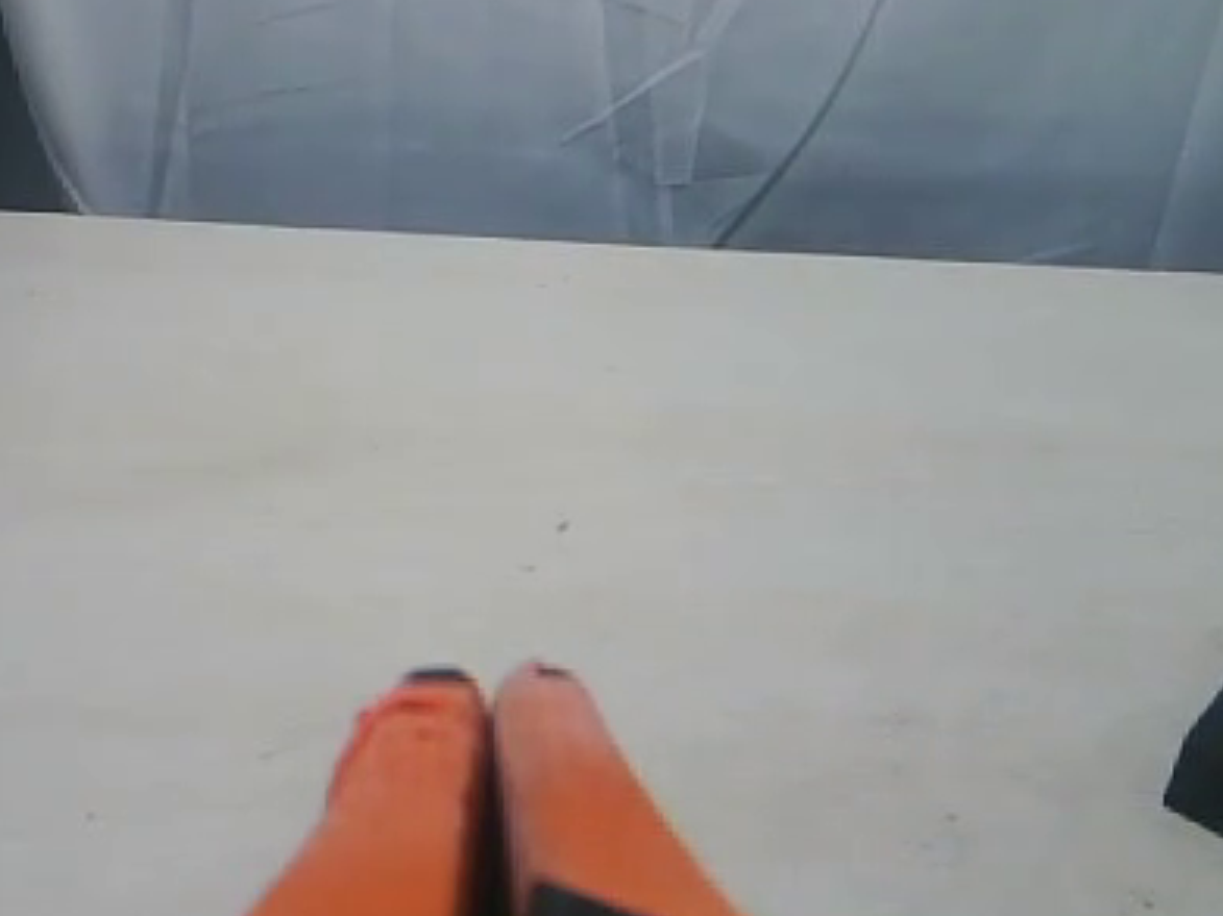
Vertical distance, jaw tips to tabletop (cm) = 20
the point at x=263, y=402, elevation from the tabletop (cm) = 0
